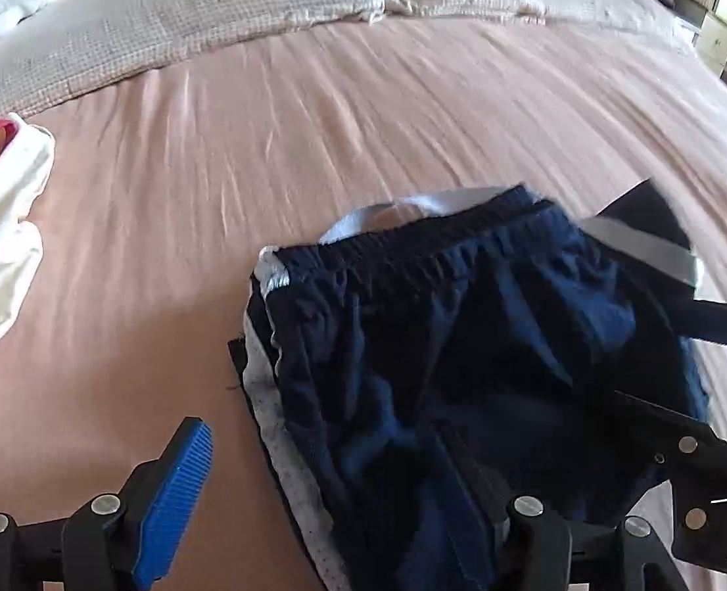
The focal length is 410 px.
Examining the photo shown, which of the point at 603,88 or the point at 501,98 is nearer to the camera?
the point at 501,98

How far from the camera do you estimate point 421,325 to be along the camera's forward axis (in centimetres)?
14.0

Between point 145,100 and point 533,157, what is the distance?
0.277 m

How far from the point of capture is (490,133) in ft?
0.776

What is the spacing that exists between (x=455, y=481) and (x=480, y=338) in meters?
0.065

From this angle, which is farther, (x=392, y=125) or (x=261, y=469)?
(x=392, y=125)

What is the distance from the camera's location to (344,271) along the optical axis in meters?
0.147

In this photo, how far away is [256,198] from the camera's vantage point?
196 mm

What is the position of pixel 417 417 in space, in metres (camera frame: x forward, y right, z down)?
(0.126, 0.018, 0.039)

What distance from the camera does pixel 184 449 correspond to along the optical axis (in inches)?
3.48

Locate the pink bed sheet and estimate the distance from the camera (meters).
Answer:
[255, 144], 0.218 meters

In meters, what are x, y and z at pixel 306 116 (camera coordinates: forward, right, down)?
(0.235, -0.033, -0.113)

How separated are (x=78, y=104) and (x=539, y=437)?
38.4 cm

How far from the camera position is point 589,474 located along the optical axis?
0.120 m

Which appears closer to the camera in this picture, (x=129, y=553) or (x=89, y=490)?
(x=129, y=553)

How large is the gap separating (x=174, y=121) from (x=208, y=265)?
13.1 cm

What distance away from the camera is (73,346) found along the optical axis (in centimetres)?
14.7

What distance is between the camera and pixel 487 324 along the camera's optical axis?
14.1cm
